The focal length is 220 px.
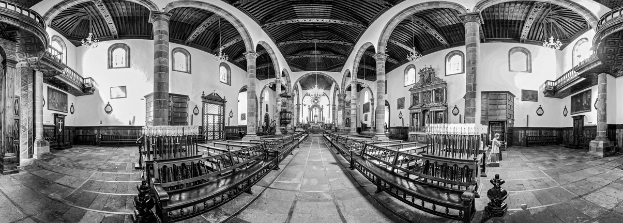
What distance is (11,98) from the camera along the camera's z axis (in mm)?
6350

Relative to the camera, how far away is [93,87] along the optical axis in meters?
10.9

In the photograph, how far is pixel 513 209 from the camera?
2.91 meters

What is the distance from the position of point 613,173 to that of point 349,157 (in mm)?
6104

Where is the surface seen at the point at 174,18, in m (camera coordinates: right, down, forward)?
(-7.36, -5.06, 12.71)

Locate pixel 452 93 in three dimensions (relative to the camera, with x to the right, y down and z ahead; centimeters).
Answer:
(982, -123, 1484)

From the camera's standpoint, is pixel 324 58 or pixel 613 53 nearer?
pixel 613 53

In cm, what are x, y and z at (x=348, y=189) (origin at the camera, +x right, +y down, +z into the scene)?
(67, 136, 384)

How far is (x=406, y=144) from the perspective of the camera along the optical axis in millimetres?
7465

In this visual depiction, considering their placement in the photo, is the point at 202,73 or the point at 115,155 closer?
the point at 115,155

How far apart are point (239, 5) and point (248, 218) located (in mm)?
10427

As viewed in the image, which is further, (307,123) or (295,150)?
(307,123)

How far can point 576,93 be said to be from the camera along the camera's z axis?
36.8ft

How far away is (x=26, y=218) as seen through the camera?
123 inches

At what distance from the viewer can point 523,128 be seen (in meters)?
12.3

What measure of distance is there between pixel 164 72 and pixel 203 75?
798 cm

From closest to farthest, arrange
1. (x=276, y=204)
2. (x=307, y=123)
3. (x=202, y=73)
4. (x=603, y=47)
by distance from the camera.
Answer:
(x=276, y=204) → (x=603, y=47) → (x=202, y=73) → (x=307, y=123)

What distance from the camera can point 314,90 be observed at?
30.5 meters

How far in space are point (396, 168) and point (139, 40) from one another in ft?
47.7

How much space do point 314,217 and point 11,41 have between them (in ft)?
29.2

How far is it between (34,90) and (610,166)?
1893cm

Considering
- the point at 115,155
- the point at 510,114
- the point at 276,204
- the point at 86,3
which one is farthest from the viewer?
the point at 510,114

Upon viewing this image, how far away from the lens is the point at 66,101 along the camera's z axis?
1106 cm
